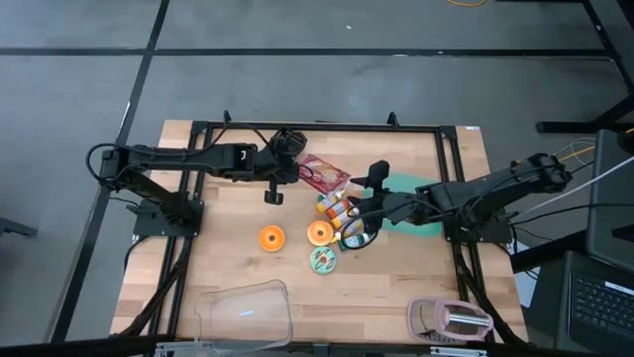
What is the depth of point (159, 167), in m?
0.68
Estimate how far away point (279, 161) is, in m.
0.71
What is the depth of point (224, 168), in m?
0.69
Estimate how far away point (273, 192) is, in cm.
84.6
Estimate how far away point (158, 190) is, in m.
0.83
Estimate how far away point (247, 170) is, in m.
0.72
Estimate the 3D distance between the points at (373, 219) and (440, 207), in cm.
14.8
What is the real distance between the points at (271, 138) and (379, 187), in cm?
31.5
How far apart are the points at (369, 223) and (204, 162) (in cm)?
39.4
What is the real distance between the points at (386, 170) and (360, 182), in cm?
7.8
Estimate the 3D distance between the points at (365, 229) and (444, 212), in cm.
20.7
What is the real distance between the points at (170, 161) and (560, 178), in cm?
83.4
